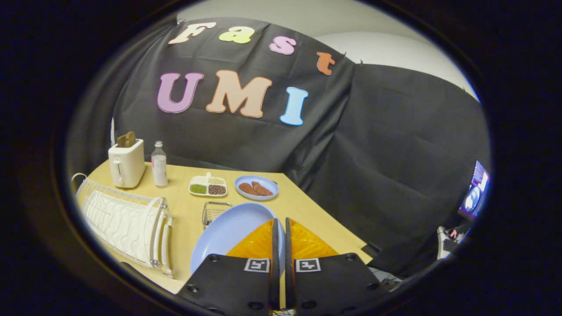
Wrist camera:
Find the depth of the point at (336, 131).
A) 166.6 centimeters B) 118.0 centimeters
B)

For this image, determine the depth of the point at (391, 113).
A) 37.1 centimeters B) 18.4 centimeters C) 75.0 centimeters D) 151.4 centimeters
C)

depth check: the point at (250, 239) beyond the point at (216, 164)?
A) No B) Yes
A)

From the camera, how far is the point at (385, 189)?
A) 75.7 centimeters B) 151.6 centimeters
A)

